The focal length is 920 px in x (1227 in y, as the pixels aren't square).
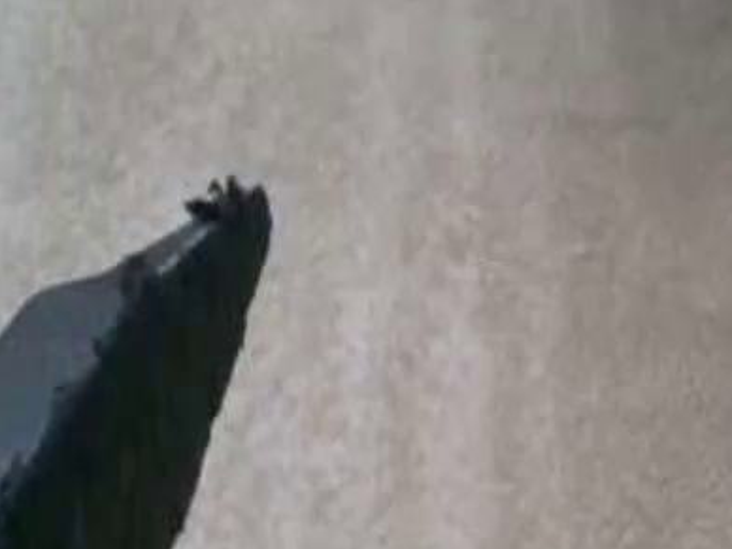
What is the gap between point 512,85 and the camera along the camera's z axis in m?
0.569

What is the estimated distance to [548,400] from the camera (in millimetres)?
432

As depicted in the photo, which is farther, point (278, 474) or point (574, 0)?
point (574, 0)

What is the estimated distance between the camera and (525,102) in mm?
558

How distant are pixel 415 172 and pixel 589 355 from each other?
0.144m

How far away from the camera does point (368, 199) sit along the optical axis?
20.77 inches

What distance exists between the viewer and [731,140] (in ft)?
1.680

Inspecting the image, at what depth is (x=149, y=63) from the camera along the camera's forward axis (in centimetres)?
62.8

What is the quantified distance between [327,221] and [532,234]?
11.4cm

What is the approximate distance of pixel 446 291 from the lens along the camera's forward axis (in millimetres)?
481

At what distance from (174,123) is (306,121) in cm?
8.0

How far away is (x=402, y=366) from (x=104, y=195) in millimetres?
203

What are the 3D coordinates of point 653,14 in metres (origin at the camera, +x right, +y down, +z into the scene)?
(0.193, -0.132, 0.591)

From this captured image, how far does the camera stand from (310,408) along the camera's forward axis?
45.3 cm

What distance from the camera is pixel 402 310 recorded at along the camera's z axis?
1.570 ft

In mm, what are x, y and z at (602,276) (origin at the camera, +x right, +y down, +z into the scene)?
(124, 1, 470)

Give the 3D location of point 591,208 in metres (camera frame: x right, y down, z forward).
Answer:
(0.125, -0.027, 0.498)

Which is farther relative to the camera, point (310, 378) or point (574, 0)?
point (574, 0)

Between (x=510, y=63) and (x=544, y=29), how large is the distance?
0.121ft

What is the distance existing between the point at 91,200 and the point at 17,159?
0.197ft
